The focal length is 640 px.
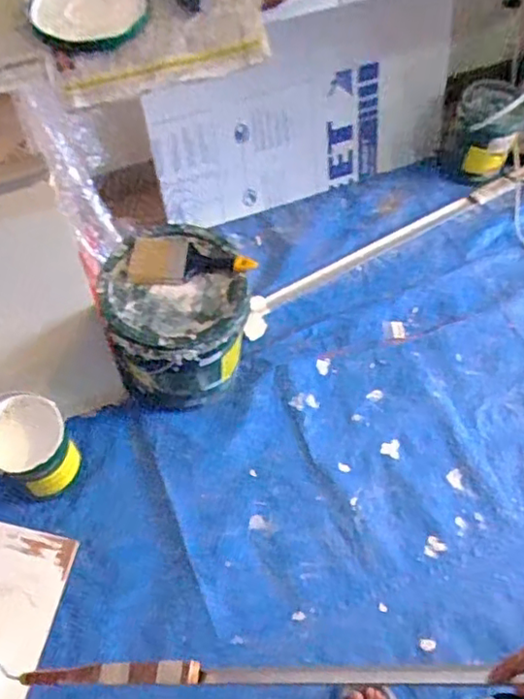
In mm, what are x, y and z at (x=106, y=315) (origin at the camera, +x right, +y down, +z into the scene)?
(-318, -66, 1293)

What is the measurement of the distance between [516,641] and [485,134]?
4.545 feet

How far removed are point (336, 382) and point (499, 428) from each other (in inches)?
15.90

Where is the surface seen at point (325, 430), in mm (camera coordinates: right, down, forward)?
(153, 201, 1541)

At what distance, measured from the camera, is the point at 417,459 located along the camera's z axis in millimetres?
1512

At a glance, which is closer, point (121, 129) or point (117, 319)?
point (117, 319)

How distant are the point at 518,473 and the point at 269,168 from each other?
3.381 feet

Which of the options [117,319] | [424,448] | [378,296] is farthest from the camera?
[378,296]

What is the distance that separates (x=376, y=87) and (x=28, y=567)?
152.1 cm

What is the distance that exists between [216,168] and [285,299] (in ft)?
1.32

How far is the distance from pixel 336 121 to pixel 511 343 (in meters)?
0.76

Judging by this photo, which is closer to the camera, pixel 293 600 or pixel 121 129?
pixel 293 600

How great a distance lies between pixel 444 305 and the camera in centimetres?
176.5

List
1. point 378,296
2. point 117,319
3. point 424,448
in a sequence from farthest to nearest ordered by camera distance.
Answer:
1. point 378,296
2. point 424,448
3. point 117,319

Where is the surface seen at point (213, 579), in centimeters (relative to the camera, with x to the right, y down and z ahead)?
(-10.6, 50.8, 135.3)

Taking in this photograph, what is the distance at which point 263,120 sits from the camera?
5.609 feet

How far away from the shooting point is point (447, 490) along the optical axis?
1.47 m

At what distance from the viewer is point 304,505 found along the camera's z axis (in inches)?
56.42

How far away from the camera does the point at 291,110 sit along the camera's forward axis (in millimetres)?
1722

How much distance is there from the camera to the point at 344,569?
1364 mm

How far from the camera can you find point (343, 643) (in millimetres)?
1301

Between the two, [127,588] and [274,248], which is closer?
[127,588]

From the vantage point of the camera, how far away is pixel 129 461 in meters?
1.47
